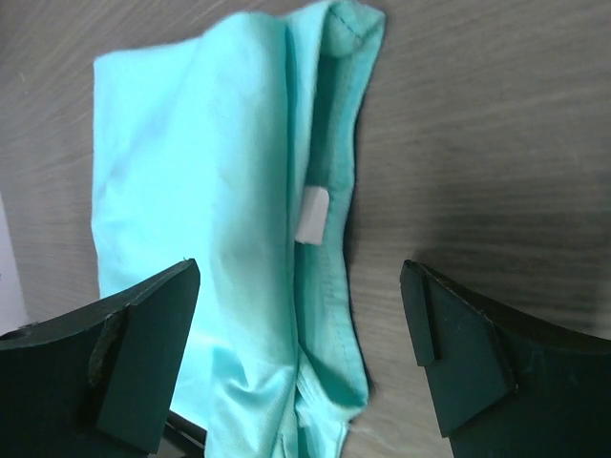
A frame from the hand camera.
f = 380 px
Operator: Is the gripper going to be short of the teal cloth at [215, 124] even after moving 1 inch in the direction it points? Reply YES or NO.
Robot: YES.
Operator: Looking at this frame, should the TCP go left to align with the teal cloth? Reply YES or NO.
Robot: YES.
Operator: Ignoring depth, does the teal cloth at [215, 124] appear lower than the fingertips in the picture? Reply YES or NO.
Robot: NO.
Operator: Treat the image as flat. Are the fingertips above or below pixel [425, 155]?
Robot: Below.
